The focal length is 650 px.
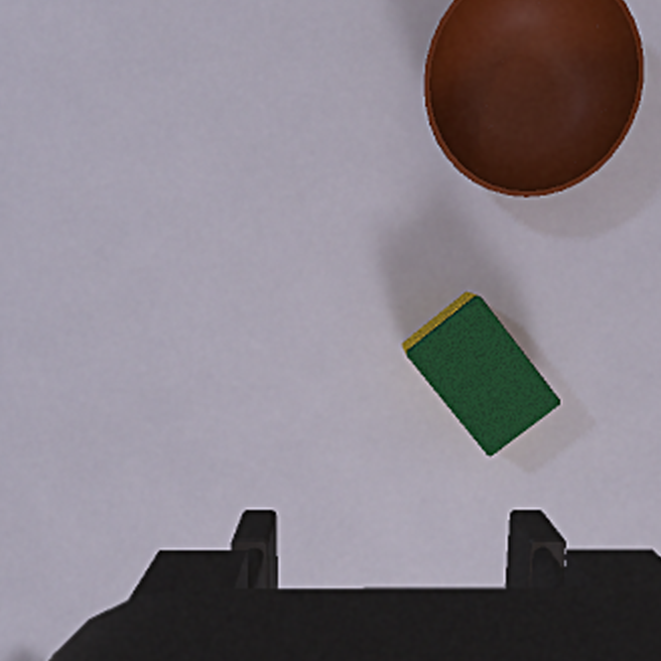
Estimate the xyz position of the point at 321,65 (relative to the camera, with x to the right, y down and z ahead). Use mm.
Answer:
(-4, -158, 419)

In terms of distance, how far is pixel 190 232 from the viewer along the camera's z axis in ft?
1.422

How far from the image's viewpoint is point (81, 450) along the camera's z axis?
453 mm

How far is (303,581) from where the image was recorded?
1.514ft

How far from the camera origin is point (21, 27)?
0.422 meters

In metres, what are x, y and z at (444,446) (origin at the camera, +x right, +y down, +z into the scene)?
(0.080, 0.082, 0.446)

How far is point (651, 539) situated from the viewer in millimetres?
450

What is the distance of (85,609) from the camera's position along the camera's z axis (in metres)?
0.469

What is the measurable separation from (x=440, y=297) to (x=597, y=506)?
18.9 centimetres

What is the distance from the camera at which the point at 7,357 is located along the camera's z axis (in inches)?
17.58

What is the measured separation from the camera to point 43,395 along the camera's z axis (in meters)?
0.449

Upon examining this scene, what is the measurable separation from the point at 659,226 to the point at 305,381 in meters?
0.252
